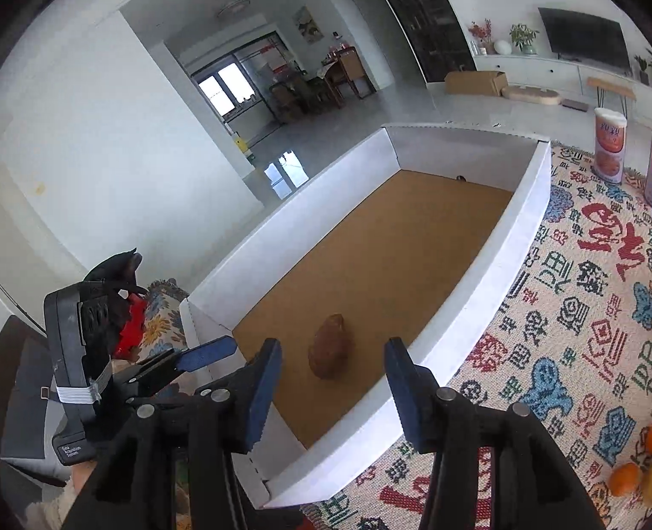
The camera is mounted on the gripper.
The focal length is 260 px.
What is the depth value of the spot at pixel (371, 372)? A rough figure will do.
roughly 25 cm
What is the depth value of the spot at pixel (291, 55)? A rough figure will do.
roughly 412 cm
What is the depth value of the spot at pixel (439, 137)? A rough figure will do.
roughly 35 cm
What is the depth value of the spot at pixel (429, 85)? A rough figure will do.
roughly 254 cm
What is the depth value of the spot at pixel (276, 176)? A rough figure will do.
roughly 252 cm
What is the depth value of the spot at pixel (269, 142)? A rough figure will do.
roughly 394 cm
